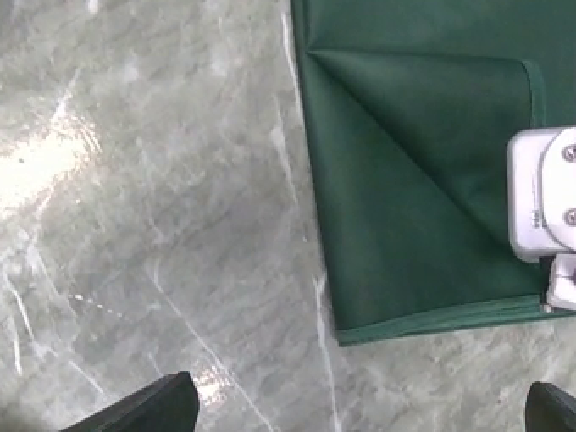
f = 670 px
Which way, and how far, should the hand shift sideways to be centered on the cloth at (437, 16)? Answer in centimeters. 2.9 cm to the right
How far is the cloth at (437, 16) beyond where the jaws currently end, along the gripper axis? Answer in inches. 9.2 in
